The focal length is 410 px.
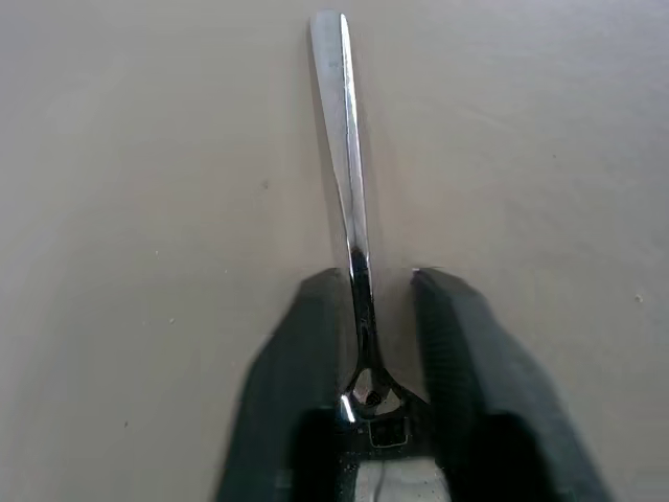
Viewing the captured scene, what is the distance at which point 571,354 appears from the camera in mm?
94

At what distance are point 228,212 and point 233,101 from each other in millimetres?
33

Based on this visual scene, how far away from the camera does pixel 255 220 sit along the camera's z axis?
0.357ft

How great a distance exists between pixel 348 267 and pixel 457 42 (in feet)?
0.235

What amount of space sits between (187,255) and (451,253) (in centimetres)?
6.8

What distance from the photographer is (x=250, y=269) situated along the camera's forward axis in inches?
4.19

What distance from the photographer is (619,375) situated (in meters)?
0.092

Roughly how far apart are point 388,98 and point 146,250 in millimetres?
77

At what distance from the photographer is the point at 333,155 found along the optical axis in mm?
110

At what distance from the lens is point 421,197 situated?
4.16 inches

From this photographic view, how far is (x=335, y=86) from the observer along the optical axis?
0.113 meters

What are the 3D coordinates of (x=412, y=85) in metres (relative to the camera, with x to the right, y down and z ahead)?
(0.021, -0.047, 0.112)

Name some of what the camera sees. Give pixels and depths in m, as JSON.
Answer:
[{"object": "table", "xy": [125, 209], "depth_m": 0.111}, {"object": "spoon", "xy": [345, 158], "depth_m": 0.108}]

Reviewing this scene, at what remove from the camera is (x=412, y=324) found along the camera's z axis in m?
0.092

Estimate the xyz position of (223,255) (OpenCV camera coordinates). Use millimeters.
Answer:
(-29, 0, 107)
